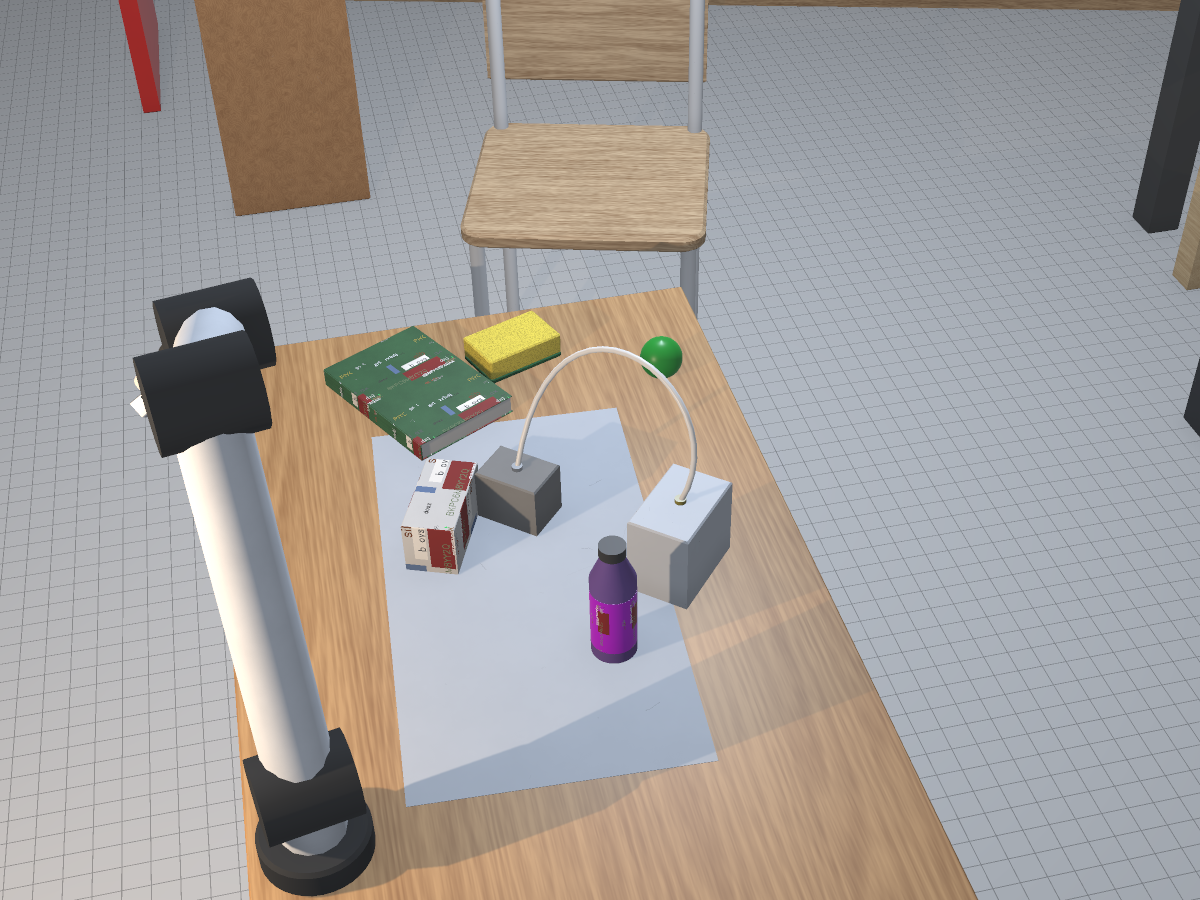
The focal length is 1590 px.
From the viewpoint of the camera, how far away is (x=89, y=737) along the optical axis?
253.8 centimetres

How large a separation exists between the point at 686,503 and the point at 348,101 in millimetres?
2166

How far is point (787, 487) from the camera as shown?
297.1cm

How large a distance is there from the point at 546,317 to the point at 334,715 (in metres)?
0.756

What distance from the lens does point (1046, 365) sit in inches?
127.82

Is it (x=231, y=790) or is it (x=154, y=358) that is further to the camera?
(x=231, y=790)

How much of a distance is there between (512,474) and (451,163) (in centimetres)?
221.3

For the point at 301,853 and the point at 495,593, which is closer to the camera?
the point at 301,853

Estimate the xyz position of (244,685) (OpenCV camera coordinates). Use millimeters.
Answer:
(-316, 210, 1412)

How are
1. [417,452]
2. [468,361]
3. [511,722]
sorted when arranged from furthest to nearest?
[468,361], [417,452], [511,722]

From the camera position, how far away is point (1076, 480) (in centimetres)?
297.0

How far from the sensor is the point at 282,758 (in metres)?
1.434

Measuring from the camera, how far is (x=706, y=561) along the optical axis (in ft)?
5.893

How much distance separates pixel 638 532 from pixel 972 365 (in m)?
1.689

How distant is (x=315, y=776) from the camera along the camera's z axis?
1.449 m

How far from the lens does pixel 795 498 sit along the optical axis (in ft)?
9.668

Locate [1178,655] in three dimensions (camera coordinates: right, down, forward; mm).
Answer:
(958, 340, 2626)
